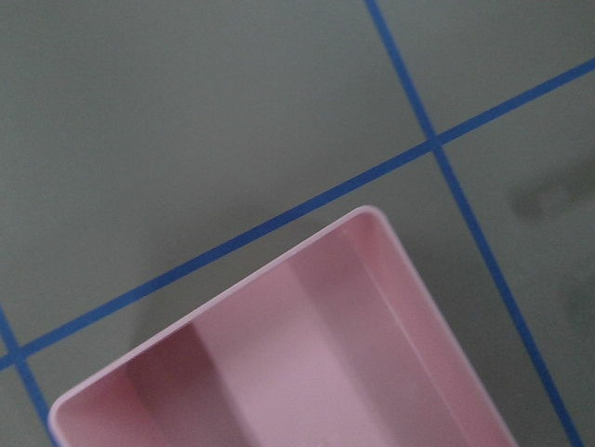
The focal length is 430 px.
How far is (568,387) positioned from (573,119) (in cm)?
24.8

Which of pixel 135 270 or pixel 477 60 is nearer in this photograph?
pixel 135 270

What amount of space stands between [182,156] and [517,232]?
309 millimetres

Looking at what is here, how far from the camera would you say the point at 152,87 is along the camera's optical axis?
376mm

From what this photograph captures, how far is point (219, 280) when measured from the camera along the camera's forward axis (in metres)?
0.375

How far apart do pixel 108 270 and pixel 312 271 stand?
175 mm

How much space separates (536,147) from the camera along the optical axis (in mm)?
400

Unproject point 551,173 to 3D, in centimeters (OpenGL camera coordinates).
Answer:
(23.5, 4.9, -40.0)

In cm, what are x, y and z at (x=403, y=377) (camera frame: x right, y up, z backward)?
(9.3, -13.2, -37.8)

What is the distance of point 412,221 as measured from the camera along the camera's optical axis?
389mm

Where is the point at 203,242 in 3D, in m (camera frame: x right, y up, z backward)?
(-0.082, -0.014, -0.375)

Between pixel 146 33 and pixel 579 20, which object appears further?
pixel 579 20

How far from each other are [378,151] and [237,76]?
0.142 meters

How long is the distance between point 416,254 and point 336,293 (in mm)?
81

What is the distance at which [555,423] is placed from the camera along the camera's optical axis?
39.3cm

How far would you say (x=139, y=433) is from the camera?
34.1 cm

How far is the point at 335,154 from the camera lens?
1.266 ft

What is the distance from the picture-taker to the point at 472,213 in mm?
393

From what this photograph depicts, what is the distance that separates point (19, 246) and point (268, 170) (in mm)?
220

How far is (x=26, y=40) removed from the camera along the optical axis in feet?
1.211
